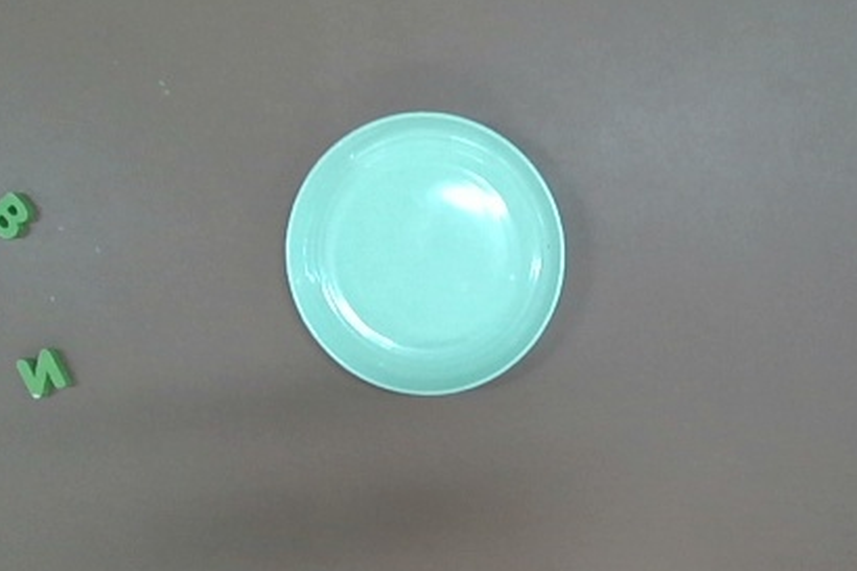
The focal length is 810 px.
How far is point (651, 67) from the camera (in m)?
0.57
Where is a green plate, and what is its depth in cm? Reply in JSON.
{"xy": [423, 226], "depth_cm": 59.3}
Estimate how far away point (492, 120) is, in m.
0.58
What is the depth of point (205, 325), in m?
0.61
